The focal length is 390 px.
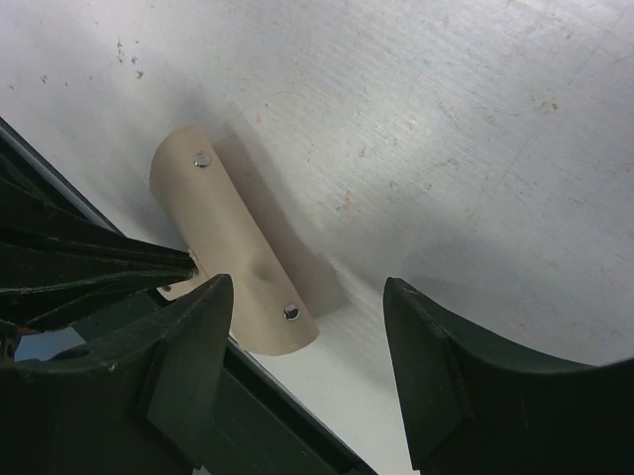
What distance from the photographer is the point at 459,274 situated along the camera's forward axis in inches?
5.68

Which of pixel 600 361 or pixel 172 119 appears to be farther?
pixel 172 119

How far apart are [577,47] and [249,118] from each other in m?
0.120

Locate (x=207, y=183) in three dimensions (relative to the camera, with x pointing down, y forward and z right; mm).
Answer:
(-22, 162, -45)

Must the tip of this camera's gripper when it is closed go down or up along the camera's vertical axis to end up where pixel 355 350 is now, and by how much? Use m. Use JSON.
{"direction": "down", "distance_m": 0.036}

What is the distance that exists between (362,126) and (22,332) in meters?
0.182

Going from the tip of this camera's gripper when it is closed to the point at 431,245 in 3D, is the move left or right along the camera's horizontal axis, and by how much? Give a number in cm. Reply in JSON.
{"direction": "right", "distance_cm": 4.7}

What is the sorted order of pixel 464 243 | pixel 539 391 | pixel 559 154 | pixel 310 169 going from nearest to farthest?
pixel 539 391 → pixel 559 154 → pixel 464 243 → pixel 310 169

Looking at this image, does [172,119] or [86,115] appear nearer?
[172,119]

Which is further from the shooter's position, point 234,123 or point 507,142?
point 234,123

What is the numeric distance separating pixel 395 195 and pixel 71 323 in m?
0.178

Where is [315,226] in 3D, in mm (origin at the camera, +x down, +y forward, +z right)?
(-4, 173, 0)

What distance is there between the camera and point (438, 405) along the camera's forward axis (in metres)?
0.089

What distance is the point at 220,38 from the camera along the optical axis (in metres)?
0.164

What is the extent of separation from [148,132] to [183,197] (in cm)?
6.5

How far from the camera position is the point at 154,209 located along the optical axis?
0.235 metres

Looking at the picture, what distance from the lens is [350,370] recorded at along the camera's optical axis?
0.194 metres

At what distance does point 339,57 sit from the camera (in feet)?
0.457

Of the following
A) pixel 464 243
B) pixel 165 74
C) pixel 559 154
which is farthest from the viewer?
pixel 165 74

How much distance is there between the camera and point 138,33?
0.189 m

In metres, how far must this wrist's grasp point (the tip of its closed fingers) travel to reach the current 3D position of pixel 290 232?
0.039

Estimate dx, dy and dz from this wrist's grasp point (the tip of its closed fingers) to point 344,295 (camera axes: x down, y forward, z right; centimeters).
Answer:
(0.8, 2.9, 1.6)

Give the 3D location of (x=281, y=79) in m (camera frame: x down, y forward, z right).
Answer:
(-0.062, 0.155, -0.013)

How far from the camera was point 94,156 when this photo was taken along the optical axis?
0.250m

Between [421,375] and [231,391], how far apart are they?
0.194 m

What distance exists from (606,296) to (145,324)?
0.443 feet

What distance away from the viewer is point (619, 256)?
11.5 centimetres
